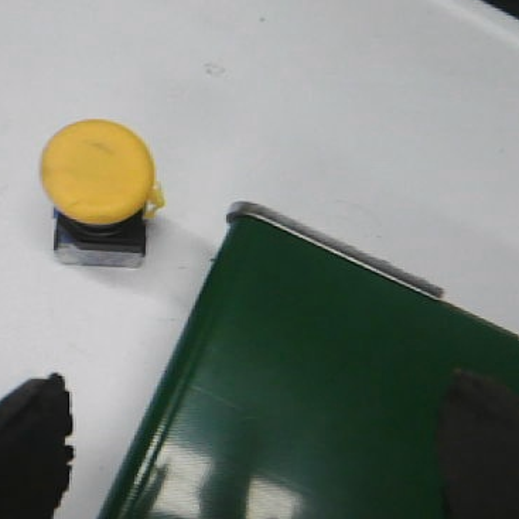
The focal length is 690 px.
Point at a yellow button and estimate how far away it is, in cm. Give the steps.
Pixel: (98, 180)
Opposite edges: (46, 189), (150, 154)
Size in the image = sqrt((150 - 46)^2 + (189 - 154)^2) = 110 px
True size ≈ 3.7 cm
Distance = focal length * true size / size in the image = 690 * 3.7 / 110 = 23.2 cm
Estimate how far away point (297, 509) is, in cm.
21.9
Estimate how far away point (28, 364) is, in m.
0.281
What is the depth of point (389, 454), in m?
0.230
